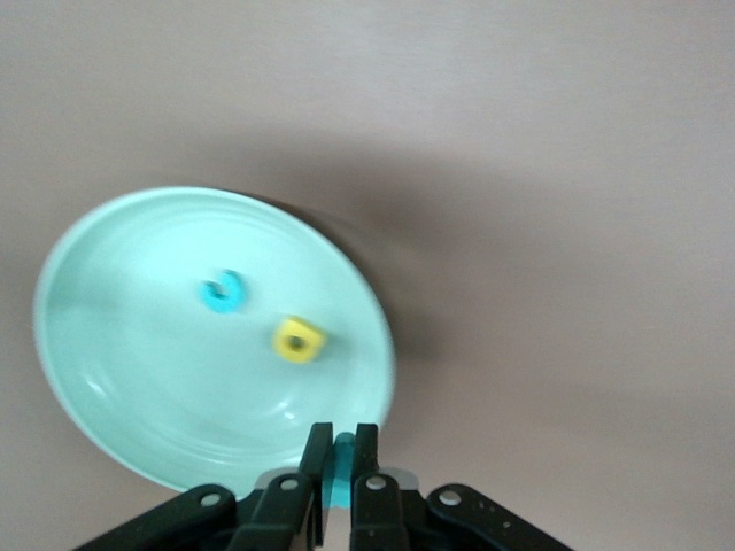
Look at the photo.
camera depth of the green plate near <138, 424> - 28.0 centimetres
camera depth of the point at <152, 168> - 23.5 centimetres
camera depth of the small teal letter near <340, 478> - 14.8 centimetres
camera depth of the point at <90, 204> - 24.4 centimetres
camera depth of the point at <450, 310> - 25.5 centimetres
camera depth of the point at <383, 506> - 10.6 centimetres
